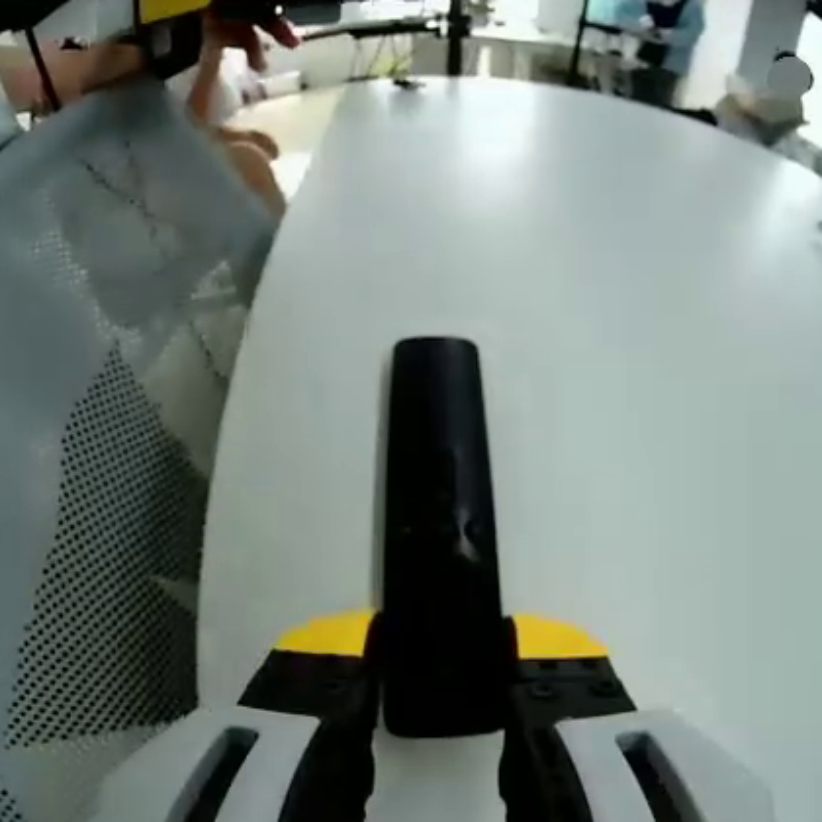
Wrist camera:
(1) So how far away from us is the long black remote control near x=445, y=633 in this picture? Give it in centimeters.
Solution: About 10.5 cm from the camera.
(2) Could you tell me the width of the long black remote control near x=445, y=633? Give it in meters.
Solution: The long black remote control near x=445, y=633: about 0.035 m.
